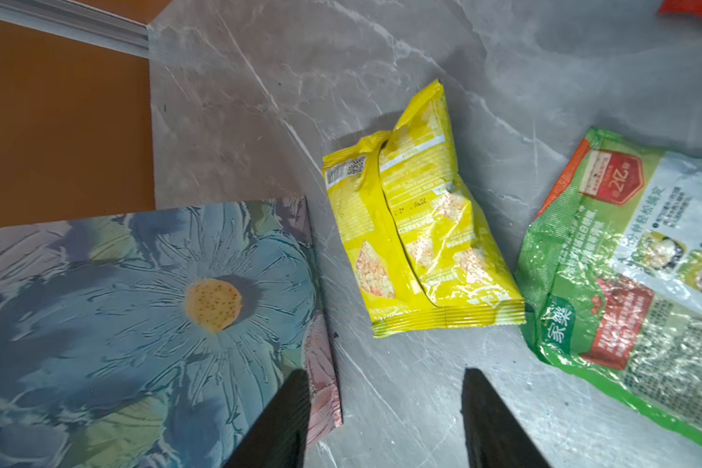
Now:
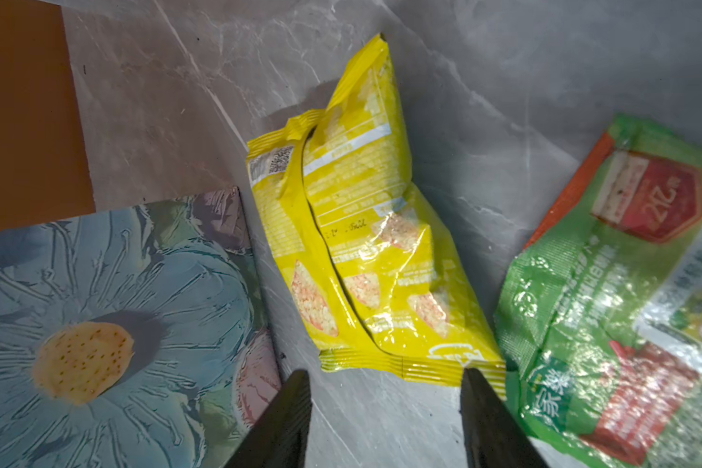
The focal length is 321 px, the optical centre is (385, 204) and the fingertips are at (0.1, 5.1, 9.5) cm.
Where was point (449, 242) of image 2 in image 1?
[483, 218]
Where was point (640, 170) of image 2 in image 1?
[606, 160]
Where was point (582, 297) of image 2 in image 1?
[576, 248]
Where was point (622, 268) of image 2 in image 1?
[600, 224]
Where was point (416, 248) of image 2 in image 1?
[460, 217]
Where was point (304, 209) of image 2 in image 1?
[379, 196]
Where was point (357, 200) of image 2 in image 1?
[420, 185]
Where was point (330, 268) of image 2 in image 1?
[395, 238]
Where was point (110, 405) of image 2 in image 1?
[229, 339]
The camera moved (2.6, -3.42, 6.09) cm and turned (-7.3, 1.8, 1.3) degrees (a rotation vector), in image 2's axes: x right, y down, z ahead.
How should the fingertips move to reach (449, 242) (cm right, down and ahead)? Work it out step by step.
Match in image 1: (483, 218)
Lens distortion: small
Corrected for the turn = (483, 218) rotated by (7.3, -1.8, -1.3) degrees = (472, 175)
Parallax in y = 175 - 242 = -67 px
Pixels from centre = 175 - 204 = -29 px
Depth = (focal length * move down - pixels from centre * move ahead) / parallax = (321 * (-3.42) - (-29) * 6.09) / (-67) = (-1097.82 - (-176.61)) / (-67) = -921.21 / (-67) = 13.7 cm
Right of the camera = (x - centre x) * depth / focal length = (449 - 385) * 13.7 / 321 = 2.7 cm
Down from the camera = (y - centre y) * depth / focal length = (242 - 204) * 13.7 / 321 = 1.6 cm
From the fingertips = (right, down, depth) - fingertips = (2.7, 1.6, 13.7) - (0.1, 5.1, 9.5) = (2.6, -3.5, 4.2) cm
Between the fingers? no
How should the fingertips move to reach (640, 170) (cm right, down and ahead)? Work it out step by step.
Match in image 1: (606, 160)
Lens distortion: small
Corrected for the turn = (606, 160) rotated by (7.3, -1.8, -1.3) degrees = (596, 114)
Parallax in y = 114 - 170 = -56 px
Pixels from centre = 114 - 204 = -90 px
Depth = (focal length * move down - pixels from centre * move ahead) / parallax = (321 * (-3.42) - (-90) * 6.09) / (-56) = (-1097.82 - (-548.1)) / (-56) = -549.72 / (-56) = 9.8 cm
Right of the camera = (x - centre x) * depth / focal length = (640 - 385) * 9.8 / 321 = 7.8 cm
Down from the camera = (y - centre y) * depth / focal length = (170 - 204) * 9.8 / 321 = -1.0 cm
From the fingertips = (right, down, depth) - fingertips = (7.8, -1.0, 9.8) - (0.1, 5.1, 9.5) = (7.7, -6.1, 0.3) cm
Between the fingers? no
